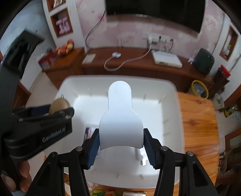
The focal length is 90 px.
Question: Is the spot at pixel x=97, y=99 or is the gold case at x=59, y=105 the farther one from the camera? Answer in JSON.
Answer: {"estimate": "spot at pixel x=97, y=99"}

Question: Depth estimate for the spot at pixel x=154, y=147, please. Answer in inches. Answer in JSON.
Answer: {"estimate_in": 3.0}

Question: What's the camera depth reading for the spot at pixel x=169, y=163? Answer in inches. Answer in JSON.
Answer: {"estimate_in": 2.1}

